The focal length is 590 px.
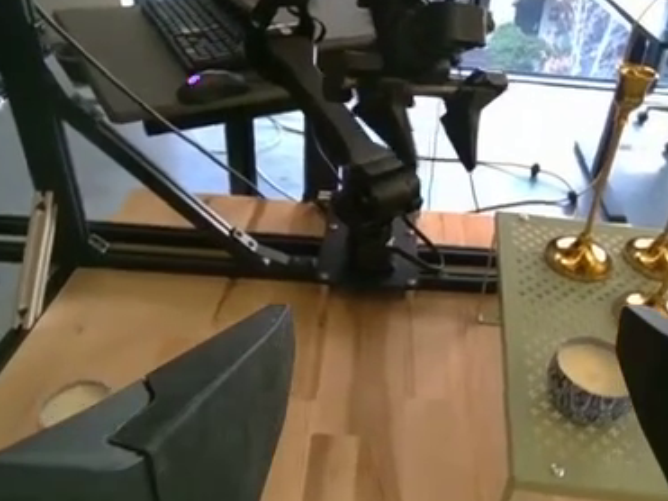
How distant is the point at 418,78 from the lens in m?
0.521

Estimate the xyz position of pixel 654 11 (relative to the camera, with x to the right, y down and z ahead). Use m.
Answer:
(1.325, -0.989, 2.215)

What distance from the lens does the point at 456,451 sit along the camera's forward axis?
21.97 inches

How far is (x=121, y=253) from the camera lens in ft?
2.538

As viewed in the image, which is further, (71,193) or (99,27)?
(99,27)

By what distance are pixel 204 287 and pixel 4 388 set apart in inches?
8.83

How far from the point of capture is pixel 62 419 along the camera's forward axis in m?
0.557

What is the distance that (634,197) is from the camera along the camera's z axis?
8.569 ft

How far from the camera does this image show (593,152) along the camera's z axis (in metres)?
2.975

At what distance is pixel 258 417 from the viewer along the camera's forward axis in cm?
9.0

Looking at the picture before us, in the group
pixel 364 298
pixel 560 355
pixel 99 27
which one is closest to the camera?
pixel 560 355

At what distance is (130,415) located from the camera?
0.225 ft

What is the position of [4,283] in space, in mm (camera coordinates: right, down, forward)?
(-1048, 103, 2033)

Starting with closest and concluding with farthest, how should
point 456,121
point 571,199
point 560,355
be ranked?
point 560,355, point 456,121, point 571,199

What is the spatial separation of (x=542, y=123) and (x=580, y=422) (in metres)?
3.189

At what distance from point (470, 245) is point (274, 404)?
738mm

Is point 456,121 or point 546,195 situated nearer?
point 456,121

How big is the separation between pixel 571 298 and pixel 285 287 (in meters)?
0.365

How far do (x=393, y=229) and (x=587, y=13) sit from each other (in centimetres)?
341.2

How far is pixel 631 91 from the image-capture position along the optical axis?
441 mm

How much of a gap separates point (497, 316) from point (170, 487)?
0.680 meters

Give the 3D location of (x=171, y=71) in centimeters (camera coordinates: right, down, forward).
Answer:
(-29.9, -33.8, 113.1)

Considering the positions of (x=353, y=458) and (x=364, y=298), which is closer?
(x=353, y=458)
